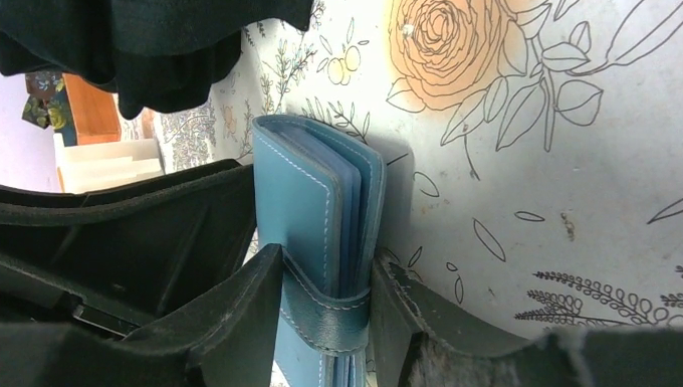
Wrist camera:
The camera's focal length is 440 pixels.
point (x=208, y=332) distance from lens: 74 millimetres
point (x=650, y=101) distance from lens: 79 millimetres
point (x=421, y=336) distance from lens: 73 millimetres
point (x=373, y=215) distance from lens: 131 millimetres
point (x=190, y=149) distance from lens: 309 millimetres
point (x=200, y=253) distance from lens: 175 millimetres
